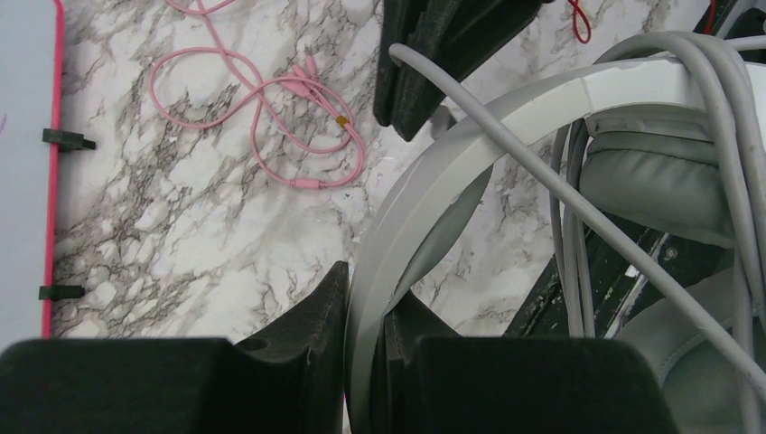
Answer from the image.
<question>How wide does the hand have to open to take the padded ear cup at pixel (x=649, y=180)? Tell me briefly.</question>
<answer>About 41mm, judging by the image.</answer>
<question>From this vantage point, how far off is the padded ear cup at pixel (x=649, y=180)? Tell me briefly.</question>
<answer>It's 113mm away.</answer>
